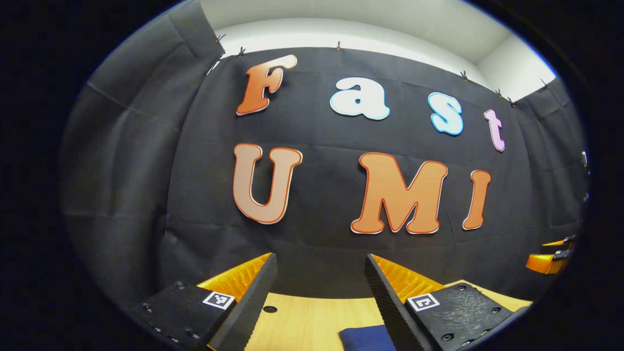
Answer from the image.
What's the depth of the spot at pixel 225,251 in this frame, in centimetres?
71.0 cm
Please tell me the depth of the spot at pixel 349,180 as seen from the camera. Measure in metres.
0.679 m
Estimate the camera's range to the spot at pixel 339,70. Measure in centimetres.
75.1 cm
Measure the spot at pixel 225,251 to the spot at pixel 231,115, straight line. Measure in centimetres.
75.5 cm
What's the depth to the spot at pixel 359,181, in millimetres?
679 mm
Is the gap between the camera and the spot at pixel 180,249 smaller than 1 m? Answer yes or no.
yes
